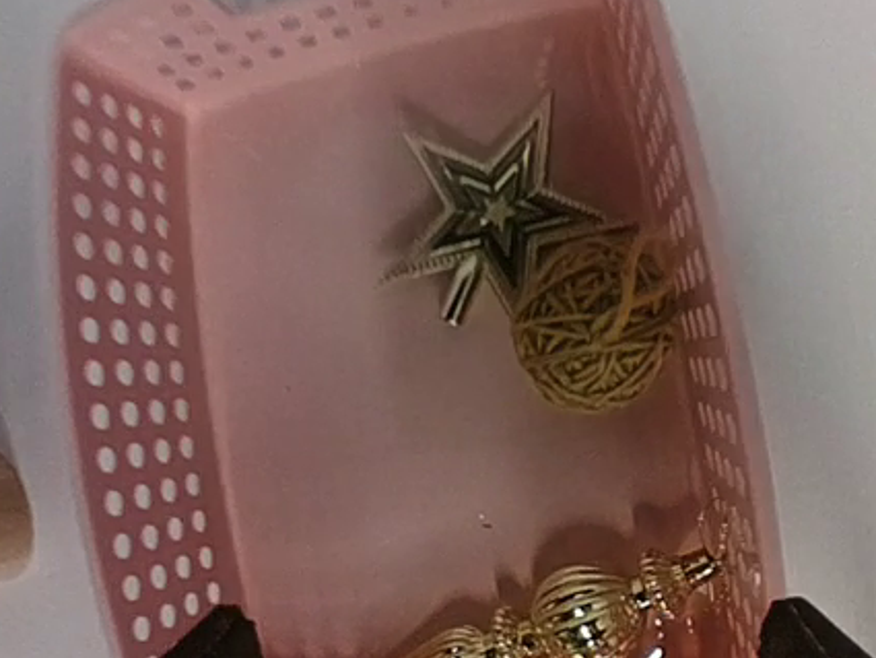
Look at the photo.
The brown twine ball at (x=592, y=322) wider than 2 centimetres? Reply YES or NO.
YES

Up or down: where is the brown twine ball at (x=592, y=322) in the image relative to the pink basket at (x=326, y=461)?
up

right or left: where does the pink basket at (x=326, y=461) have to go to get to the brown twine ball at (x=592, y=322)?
right

